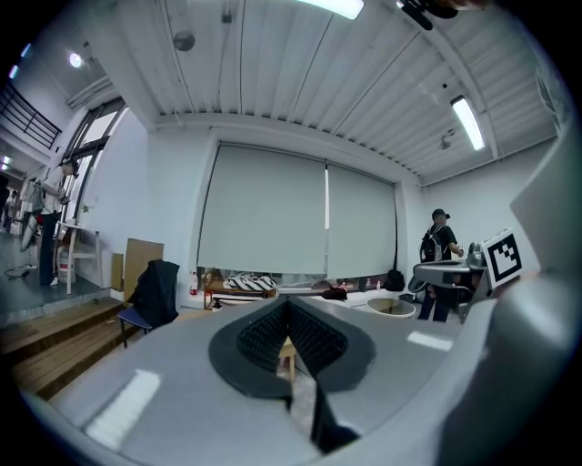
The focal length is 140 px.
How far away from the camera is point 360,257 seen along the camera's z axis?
6.856 feet

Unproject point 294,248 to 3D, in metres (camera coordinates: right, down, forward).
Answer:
(0.109, 0.253, 1.837)

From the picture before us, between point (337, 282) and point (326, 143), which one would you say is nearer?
point (326, 143)

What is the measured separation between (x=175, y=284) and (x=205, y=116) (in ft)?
7.082

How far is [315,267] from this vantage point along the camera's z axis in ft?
6.150

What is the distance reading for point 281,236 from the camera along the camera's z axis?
181.6 centimetres

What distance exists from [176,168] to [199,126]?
2.407 feet

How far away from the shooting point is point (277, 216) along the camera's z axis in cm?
183.6

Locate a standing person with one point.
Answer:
[441, 243]

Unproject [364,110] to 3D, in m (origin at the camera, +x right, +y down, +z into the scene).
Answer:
(1.043, -1.587, 1.341)

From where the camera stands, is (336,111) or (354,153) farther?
(354,153)

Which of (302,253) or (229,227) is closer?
(229,227)

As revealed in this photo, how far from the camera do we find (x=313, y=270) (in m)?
1.863

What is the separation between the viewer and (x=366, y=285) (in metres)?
2.123

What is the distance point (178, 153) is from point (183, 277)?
159.9 cm

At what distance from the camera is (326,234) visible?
6.460 feet

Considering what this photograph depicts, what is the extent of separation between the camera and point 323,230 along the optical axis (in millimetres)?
1964

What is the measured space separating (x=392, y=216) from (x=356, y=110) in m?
2.092
